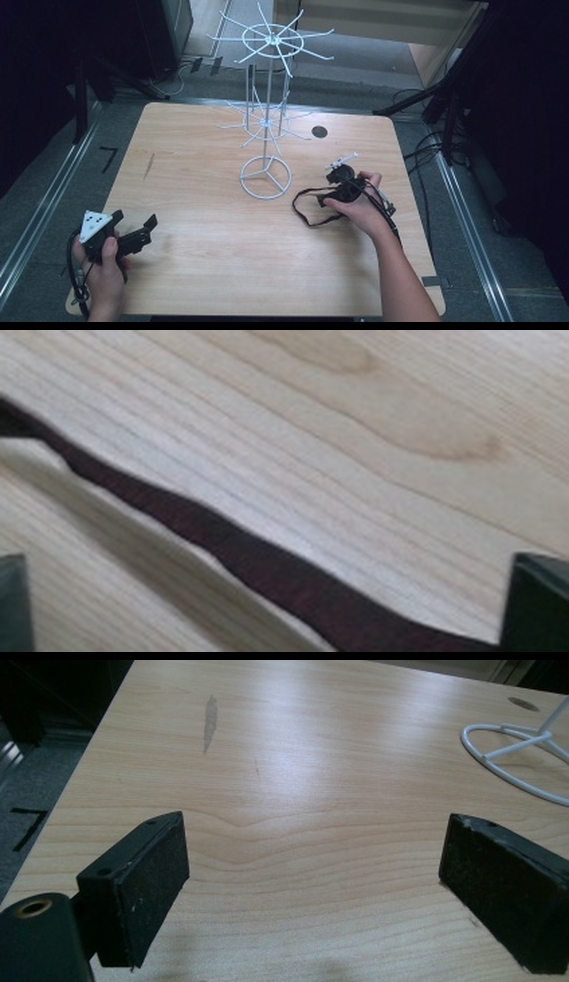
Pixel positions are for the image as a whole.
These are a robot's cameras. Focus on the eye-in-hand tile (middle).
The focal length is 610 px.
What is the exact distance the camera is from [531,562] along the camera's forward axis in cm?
9.2

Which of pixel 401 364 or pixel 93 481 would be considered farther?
pixel 401 364

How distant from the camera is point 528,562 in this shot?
92 millimetres

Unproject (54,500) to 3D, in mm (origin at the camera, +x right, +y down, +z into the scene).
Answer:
(-47, 2, 118)

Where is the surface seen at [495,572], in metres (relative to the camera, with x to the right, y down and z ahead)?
(0.044, 0.018, 0.133)

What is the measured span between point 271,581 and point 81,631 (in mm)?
39

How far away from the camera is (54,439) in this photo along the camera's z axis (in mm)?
121

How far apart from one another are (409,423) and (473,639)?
48mm

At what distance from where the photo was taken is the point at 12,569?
0.273ft

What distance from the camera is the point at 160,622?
116 millimetres

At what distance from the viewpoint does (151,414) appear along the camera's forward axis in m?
0.127

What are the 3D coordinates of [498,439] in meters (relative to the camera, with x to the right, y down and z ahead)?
(0.047, -0.011, 0.141)

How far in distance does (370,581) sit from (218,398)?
0.050m

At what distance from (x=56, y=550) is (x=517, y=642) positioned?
0.277 feet

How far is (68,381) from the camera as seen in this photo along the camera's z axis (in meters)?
0.125

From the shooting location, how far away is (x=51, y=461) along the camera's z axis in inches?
4.73

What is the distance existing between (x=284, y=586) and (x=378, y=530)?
2.4cm

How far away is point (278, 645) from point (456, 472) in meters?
0.054

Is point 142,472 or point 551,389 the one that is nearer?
point 142,472

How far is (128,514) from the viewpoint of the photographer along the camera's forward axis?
0.120 meters
